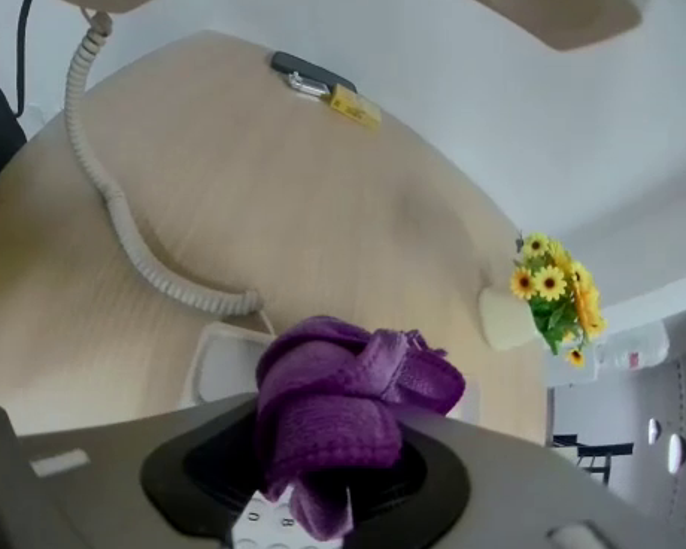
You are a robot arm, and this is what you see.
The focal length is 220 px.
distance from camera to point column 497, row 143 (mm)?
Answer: The camera is 468 millimeters from point column 497, row 143.
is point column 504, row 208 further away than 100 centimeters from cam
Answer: no
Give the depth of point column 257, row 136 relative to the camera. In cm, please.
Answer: Roughly 21.5 centimeters.
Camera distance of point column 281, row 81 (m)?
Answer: Looks like 0.270 meters.
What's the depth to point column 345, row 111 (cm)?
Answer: Maybe 31.5 centimeters.
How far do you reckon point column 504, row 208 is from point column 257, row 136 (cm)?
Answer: approx 73.1 centimeters
